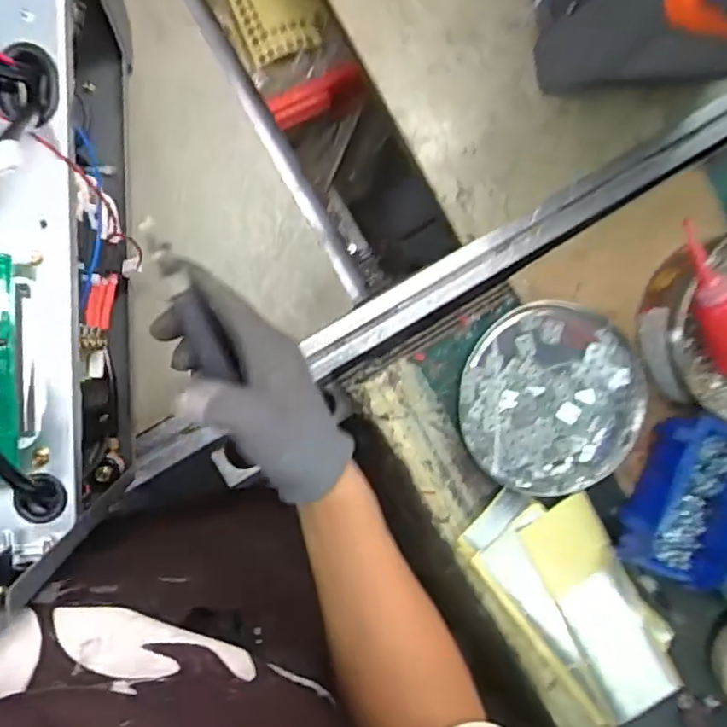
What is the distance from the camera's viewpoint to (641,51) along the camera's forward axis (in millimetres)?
506

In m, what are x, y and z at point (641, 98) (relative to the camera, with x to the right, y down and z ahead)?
(0.291, -0.278, 0.645)

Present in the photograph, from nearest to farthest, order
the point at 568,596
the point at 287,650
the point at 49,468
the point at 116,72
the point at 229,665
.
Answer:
the point at 229,665, the point at 49,468, the point at 287,650, the point at 116,72, the point at 568,596

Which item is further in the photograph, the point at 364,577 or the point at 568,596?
the point at 568,596

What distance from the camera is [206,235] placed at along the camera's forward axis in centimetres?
58.4

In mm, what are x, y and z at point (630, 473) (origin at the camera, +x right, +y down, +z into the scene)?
(283, 116, 652)

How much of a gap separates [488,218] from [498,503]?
0.955 feet

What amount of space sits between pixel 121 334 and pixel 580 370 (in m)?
0.45

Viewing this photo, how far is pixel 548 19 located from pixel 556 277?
246mm

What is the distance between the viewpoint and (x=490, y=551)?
639 millimetres

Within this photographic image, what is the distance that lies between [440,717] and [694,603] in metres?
0.43

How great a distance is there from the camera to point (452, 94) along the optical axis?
23.71 inches

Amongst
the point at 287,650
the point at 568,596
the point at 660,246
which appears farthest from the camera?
the point at 568,596

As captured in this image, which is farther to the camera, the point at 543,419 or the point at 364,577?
the point at 543,419

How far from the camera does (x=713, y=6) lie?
0.41m

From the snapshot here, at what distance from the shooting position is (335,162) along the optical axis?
0.85 meters

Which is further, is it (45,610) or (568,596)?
(568,596)

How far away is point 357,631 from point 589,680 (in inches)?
16.71

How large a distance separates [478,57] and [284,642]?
54.8 cm

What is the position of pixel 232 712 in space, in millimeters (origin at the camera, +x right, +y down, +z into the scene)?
(-56, 148, 262)

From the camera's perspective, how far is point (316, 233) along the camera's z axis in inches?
24.14

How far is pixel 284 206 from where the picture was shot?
592mm

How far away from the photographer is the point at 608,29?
0.49m
